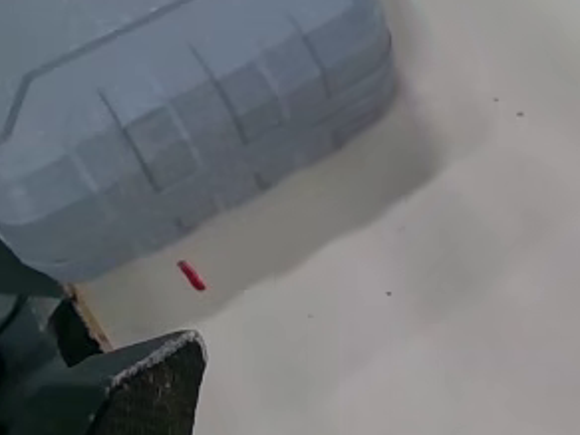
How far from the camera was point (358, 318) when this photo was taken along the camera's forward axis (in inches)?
8.12

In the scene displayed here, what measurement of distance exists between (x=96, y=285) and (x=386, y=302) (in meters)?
0.081

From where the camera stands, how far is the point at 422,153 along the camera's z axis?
0.730 feet

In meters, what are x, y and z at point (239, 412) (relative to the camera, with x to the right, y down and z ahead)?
(-0.013, 0.051, 0.202)

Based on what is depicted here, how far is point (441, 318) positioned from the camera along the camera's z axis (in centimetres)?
20.2

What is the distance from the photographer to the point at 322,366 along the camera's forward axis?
0.665ft

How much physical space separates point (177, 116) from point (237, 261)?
0.143 feet

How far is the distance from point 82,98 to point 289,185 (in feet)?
0.192

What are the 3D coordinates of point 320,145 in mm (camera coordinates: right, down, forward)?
(9, -20, 223)

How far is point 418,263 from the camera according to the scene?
210mm

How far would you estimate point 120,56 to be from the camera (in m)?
0.208

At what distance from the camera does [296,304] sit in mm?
211

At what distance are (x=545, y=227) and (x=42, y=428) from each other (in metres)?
0.165

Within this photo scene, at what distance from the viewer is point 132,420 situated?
7.9cm

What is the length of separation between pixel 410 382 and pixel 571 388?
41mm

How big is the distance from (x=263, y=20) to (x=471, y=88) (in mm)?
65

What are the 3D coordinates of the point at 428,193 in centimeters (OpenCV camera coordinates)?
(3.9, -0.7, 21.9)

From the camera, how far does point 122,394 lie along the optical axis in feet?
0.254
